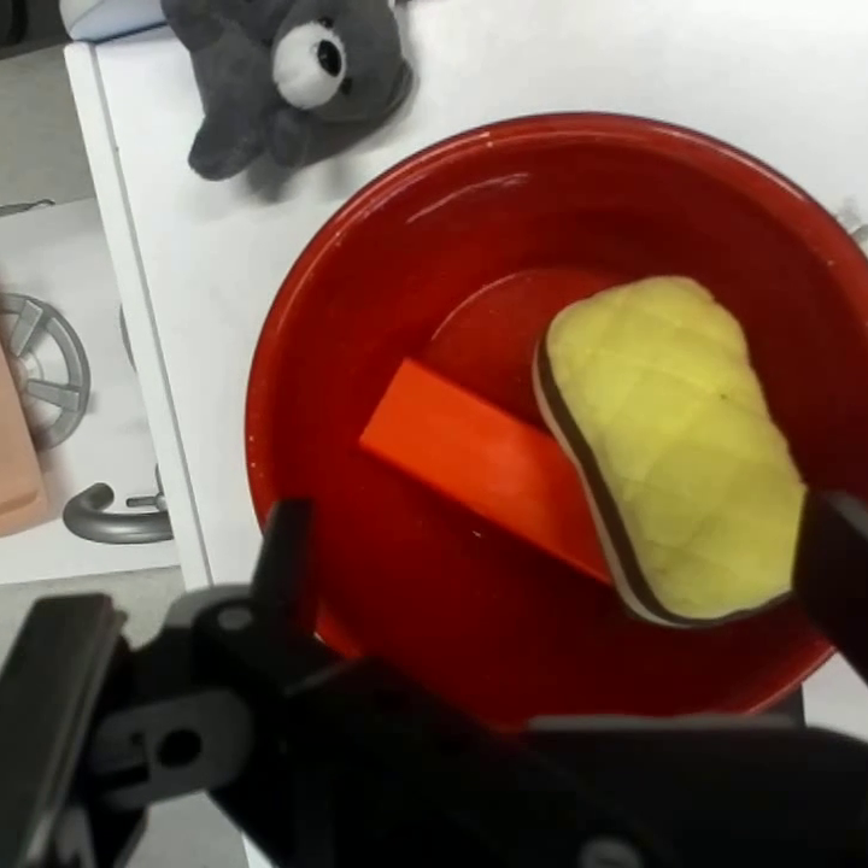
From end to end, how long is the yellow plushy at <675, 446>? -> Roughly 85 mm at its longest.
need width of the yellow plushy at <675, 446> -> It measures about 47 mm.
I'm trying to figure out if the counter at <47, 261> or the orange block at <464, 451> is closer to the camera. Which? -> That's the orange block.
Tell me which of the glossy red bowl at <380, 327> and the grey plush animal at <306, 72> is more distant from the lens. -> The glossy red bowl is further away.
